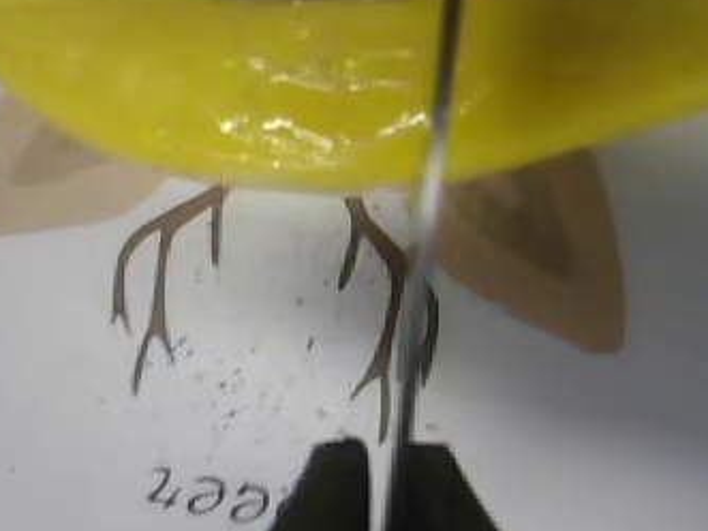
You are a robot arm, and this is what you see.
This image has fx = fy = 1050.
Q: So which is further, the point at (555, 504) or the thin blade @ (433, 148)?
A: The point at (555, 504)
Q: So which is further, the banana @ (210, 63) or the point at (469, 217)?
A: The point at (469, 217)
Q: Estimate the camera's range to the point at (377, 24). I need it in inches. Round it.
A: Around 7 inches
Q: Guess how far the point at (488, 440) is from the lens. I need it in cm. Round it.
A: Around 22 centimetres
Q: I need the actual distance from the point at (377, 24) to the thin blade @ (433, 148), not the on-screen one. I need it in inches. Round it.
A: Around 1 inch
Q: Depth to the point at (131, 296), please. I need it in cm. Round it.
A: Around 22 centimetres
